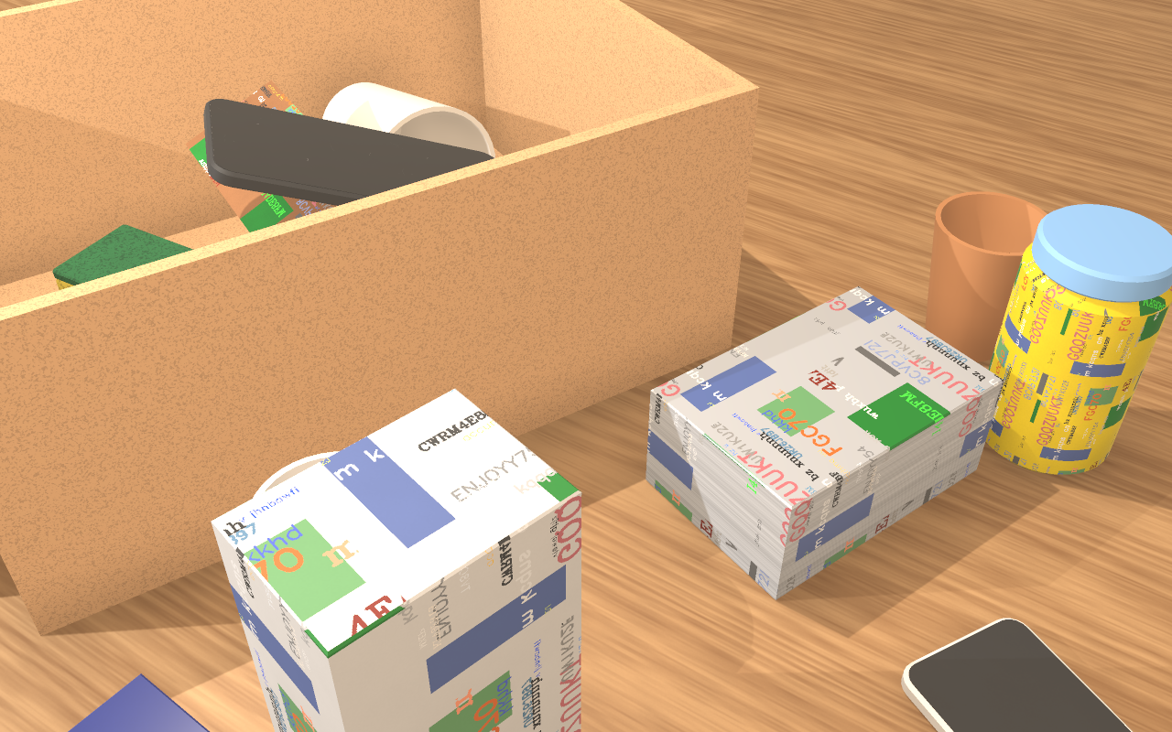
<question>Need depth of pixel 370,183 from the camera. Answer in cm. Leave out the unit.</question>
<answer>57.5</answer>
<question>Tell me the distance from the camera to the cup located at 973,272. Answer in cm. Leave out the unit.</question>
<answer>63.6</answer>
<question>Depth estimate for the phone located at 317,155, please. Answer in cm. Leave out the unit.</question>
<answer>57.8</answer>
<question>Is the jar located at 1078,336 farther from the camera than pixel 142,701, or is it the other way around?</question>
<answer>jar located at 1078,336</answer>
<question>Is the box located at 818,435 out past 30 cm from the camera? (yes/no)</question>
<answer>yes</answer>
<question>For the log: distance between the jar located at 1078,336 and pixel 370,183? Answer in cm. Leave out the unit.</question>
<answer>35.2</answer>
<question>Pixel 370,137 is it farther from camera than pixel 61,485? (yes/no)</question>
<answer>yes</answer>
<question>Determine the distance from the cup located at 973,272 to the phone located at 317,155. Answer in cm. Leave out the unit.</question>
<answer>35.9</answer>
